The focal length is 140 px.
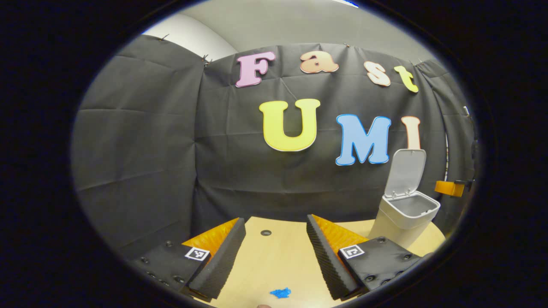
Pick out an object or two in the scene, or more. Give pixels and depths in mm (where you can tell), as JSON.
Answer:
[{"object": "table", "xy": [274, 261], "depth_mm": 410}, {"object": "blue scrap", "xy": [280, 293]}]

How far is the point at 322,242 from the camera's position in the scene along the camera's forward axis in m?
0.09

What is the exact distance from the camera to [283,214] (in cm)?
81.2

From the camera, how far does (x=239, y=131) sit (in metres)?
0.81

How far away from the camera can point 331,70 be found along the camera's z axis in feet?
2.12

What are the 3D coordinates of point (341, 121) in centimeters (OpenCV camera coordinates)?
(38.2, -23.8, 68.8)

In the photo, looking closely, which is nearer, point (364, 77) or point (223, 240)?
point (223, 240)

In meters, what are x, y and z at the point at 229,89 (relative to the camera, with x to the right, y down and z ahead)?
(-0.308, -0.535, 0.789)

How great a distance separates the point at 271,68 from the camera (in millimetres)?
736

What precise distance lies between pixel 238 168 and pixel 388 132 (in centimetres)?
99.8

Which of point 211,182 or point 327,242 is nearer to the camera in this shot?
point 327,242

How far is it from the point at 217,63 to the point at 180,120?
0.61m

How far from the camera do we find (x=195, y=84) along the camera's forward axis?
0.78 metres

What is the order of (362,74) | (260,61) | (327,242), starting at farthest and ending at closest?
1. (260,61)
2. (362,74)
3. (327,242)

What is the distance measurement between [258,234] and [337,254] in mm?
679

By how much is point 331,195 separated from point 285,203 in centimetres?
28.6

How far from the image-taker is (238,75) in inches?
30.45

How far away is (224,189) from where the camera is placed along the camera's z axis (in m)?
0.86
